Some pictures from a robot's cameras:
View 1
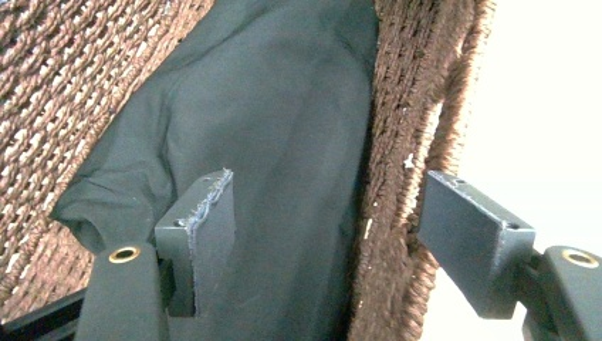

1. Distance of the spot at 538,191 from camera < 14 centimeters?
nope
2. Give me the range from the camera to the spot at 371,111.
24.4 centimeters
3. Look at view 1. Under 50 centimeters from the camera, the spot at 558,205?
yep
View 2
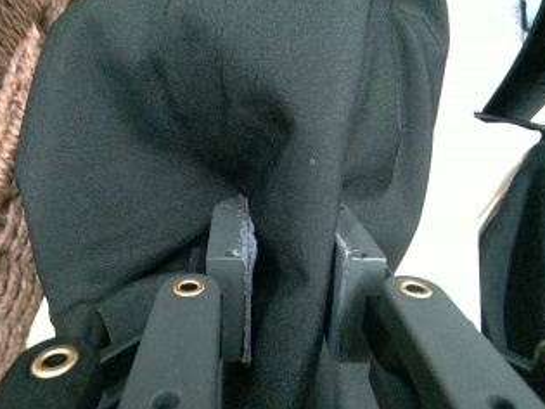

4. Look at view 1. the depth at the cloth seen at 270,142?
20.3 centimeters
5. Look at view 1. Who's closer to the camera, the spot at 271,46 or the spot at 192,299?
the spot at 192,299
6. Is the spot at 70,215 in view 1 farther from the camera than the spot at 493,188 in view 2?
nope
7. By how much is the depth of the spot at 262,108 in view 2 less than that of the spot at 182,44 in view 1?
18.2 centimeters
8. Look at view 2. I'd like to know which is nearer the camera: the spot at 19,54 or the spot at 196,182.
the spot at 196,182
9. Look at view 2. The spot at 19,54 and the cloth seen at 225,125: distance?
11.3 centimeters
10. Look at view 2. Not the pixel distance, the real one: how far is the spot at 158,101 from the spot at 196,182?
2.5 centimeters
